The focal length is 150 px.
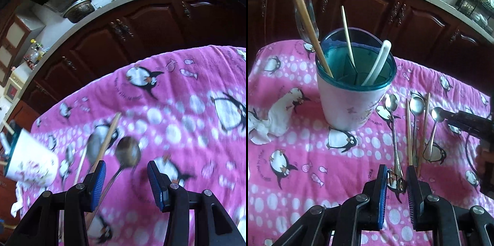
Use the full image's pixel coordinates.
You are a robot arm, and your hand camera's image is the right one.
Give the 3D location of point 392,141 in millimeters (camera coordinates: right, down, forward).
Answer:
(40, 35, 277)

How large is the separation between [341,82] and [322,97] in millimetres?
57

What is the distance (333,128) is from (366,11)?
759 mm

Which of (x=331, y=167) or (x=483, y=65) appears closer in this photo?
(x=331, y=167)

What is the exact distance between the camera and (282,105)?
22.5cm

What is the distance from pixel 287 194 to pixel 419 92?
372 mm

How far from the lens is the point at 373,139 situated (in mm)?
270

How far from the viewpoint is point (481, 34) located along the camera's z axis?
28.08 inches

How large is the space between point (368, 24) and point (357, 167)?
0.830 m

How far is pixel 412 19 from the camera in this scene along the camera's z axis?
28.20 inches

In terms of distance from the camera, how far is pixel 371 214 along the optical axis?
0.223 ft

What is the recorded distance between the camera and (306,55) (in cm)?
31.2

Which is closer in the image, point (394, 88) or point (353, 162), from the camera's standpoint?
point (353, 162)

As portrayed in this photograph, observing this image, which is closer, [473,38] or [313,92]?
[313,92]

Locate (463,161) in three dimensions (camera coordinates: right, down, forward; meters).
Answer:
(0.211, 0.087, 0.288)

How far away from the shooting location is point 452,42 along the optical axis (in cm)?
82.9

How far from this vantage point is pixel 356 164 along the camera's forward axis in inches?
9.13
